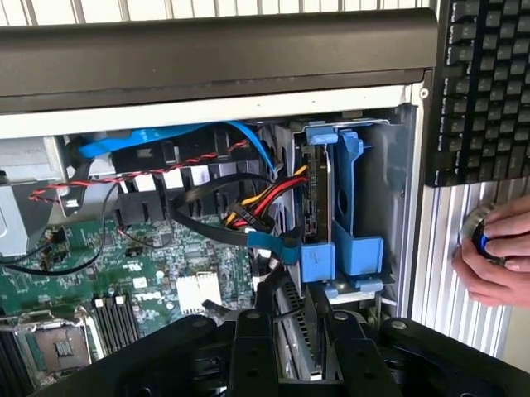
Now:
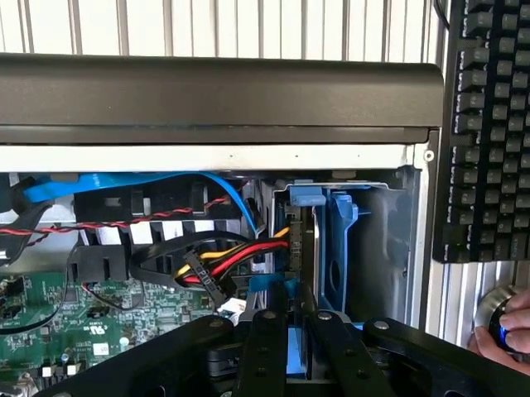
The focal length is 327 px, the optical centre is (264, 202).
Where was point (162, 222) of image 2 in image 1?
[191, 168]
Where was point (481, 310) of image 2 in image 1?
[466, 226]
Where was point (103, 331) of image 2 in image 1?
[140, 267]
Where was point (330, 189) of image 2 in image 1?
[337, 128]
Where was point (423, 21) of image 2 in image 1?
out of view
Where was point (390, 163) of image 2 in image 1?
[391, 102]
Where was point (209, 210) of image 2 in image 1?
[231, 154]
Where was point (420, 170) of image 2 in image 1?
[416, 107]
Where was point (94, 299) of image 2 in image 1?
[129, 241]
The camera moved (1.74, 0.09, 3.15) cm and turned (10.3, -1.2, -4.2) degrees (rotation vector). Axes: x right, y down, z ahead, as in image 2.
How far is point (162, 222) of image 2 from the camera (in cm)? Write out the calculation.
Match in image 1: (191, 168)
Lens distortion: small
Without the rotation = (191, 168) rotated by (-10.3, 1.2, 4.2) degrees = (199, 222)
Parallax in x = 199 - 162 = 37 px
Pixels from centre = 199 - 264 = -65 px
Depth = (focal length * move right - pixels from centre * move ahead) / parallax = (327 * 1.74 - (-65) * 3.15) / 37 = (568.98 - (-204.75)) / 37 = 773.73 / 37 = 20.9 cm
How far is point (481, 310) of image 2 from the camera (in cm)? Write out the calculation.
Match in image 1: (466, 226)
Lens distortion: small
Without the rotation = (466, 226) rotated by (-10.3, 1.2, 4.2) degrees = (478, 303)
Parallax in y = 303 - 310 = -7 px, too small to triangulate
Estimated depth ~ 35.6 cm
